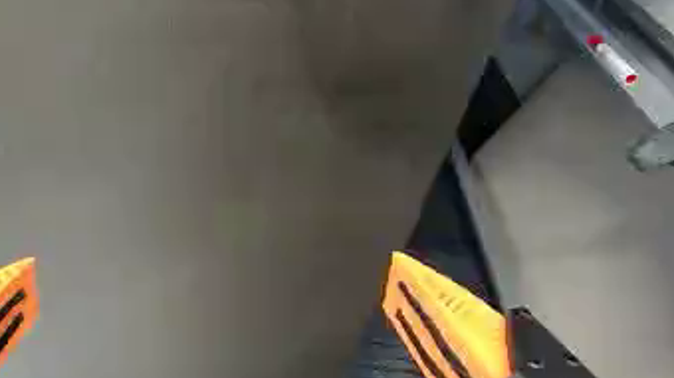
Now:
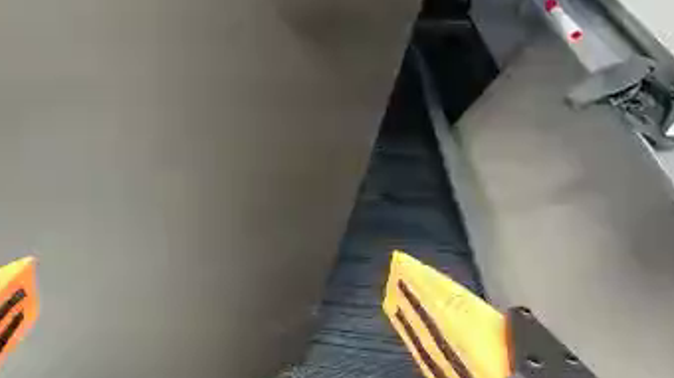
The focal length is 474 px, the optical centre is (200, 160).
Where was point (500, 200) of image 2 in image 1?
[529, 247]
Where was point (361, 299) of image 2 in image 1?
[380, 359]
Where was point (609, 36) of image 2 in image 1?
[670, 81]
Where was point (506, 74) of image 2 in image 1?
[531, 105]
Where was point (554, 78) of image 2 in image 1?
[589, 112]
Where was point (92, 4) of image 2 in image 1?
[44, 91]
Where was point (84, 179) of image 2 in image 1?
[48, 296]
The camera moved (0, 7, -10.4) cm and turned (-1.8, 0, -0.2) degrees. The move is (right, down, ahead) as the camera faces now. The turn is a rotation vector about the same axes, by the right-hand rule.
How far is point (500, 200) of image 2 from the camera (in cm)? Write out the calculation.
Match in image 1: (529, 247)
Lens distortion: small
Corrected for the turn = (529, 247) rotated by (1.8, 0, 0.2) degrees = (527, 233)
Disparity in y = 233 − 200 = 33 px
Pixels from centre = 233 − 160 = 73 px
Depth = (focal length × move down − pixels from centre × move ahead) ÷ disparity = (474 × 7 − 73 × (-10.4)) ÷ 33 = (3318 − (-759.2)) ÷ 33 = 4077.2 ÷ 33 = 123.6 cm
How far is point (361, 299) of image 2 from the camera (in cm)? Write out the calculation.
Match in image 1: (380, 359)
Lens distortion: small
Corrected for the turn = (380, 359) rotated by (1.8, 0, 0.2) degrees = (377, 342)
Disparity in y = 342 − 299 = 43 px
Pixels from centre = 342 − 160 = 182 px
Depth = (focal length × move down − pixels from centre × move ahead) ÷ disparity = (474 × 7 − 182 × (-10.4)) ÷ 43 = (3318 − (-1892.8)) ÷ 43 = 5210.8 ÷ 43 = 121.2 cm
